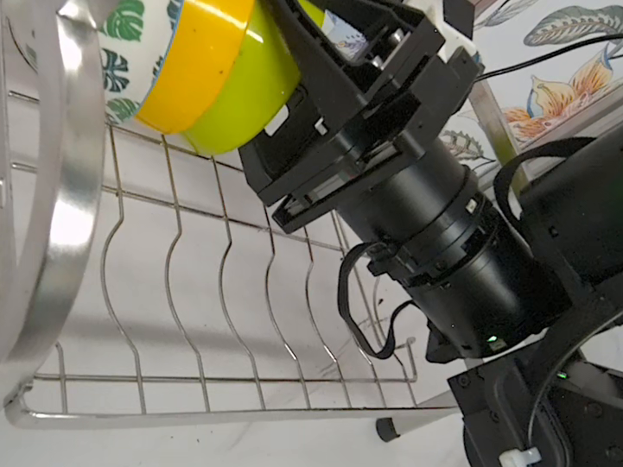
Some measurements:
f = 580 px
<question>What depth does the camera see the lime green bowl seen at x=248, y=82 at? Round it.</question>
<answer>I'd say 27 centimetres.</answer>
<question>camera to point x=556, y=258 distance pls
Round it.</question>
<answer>Estimated at 27 centimetres.</answer>
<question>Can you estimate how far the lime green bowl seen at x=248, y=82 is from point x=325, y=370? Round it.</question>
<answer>Straight line: 21 centimetres.</answer>
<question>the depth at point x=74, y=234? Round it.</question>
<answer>Close to 13 centimetres.</answer>
